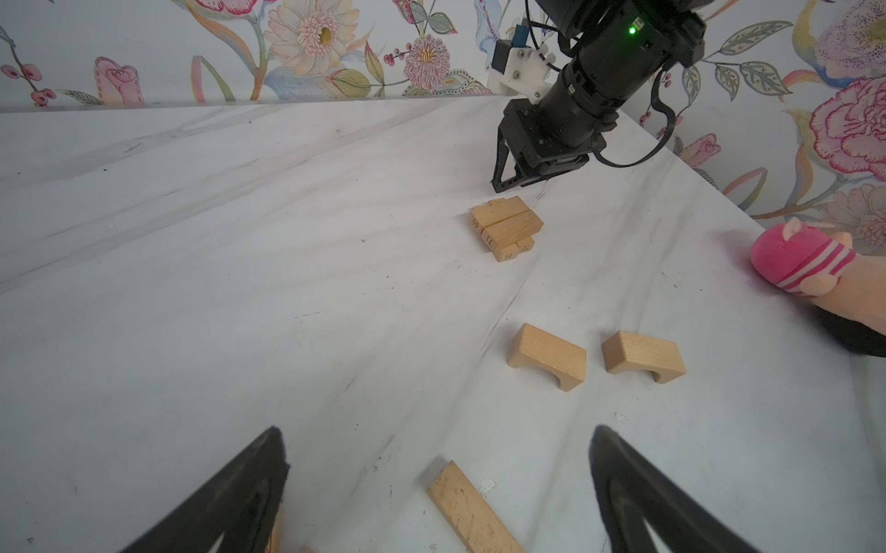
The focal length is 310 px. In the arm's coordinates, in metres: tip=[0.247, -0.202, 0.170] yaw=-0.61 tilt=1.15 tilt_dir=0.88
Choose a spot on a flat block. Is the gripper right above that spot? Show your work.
Flat block: pixel (472, 509)
Going straight down, the gripper lands at: (396, 497)
Offset right in the image ≈ 0.050 m
Offset up in the image ≈ -0.007 m
Image right, in the arm's axes = (cos(yaw), sin(yaw)) = (cos(-0.61), sin(-0.61)) = (0.820, -0.573)
Image up, in the arm's axes = (-sin(yaw), cos(yaw)) = (0.573, 0.820)
Move = offset right × image right + offset up × image up = 0.050 × (0.820, -0.573) + (-0.007) × (0.573, 0.820) = (0.037, -0.034) m
Goal = tip + move = (0.247, -0.202) + (0.037, -0.034) = (0.284, -0.236) m
Length of the move = √(0.037² + (-0.034)²) = 0.050 m
Lined up (within 0.02 m)? 0.050 ≥ 0.02, so no
